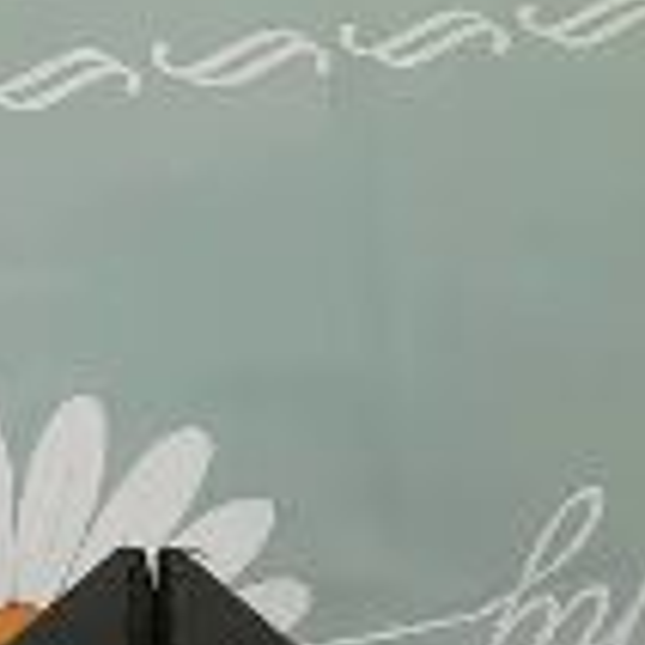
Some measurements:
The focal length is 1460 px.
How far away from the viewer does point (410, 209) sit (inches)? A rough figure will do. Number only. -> 11
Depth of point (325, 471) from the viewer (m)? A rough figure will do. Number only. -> 0.28
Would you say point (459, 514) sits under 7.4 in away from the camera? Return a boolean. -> False
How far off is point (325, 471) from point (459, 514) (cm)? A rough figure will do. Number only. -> 3
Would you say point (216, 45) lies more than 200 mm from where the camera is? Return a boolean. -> True
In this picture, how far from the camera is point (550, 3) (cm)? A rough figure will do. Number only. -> 28
